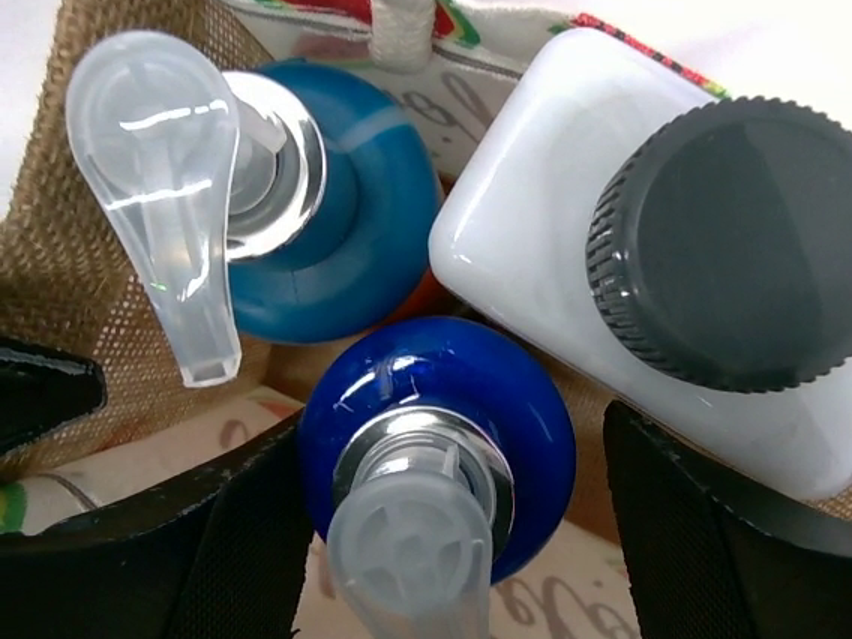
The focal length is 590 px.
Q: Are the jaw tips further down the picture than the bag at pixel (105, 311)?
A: Yes.
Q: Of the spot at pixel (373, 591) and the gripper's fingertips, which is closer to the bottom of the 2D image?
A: The spot at pixel (373, 591) is nearer the bottom of the 2D image than the gripper's fingertips.
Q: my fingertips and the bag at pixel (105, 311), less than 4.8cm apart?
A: no
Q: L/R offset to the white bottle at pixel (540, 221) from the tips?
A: Around 0.013m to the right.
